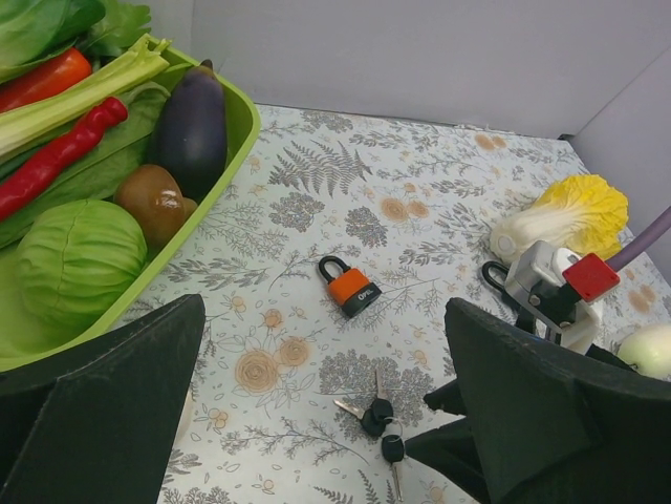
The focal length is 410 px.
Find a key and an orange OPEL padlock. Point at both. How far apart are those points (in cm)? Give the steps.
Key: pixel (392, 443), depth ~ 37.8 cm
Orange OPEL padlock: pixel (352, 291), depth ~ 43.2 cm
Difference across the image ~ 14.0 cm
Depth difference = 43.2 - 37.8 = 5.4 cm
Total distance = sqrt(difference across the image**2 + depth difference**2) = sqrt(14.0**2 + 5.4**2) = 15.0 cm
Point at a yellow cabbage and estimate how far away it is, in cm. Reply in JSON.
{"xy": [579, 215], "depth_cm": 54.8}
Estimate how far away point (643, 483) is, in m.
0.06
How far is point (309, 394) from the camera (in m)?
0.38
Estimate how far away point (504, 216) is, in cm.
63.2
